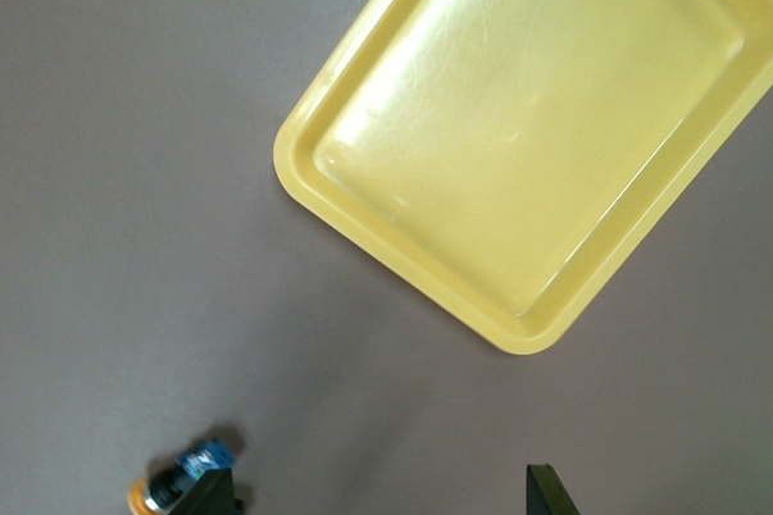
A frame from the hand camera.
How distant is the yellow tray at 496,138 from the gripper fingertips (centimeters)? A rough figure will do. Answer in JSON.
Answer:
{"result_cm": 29}
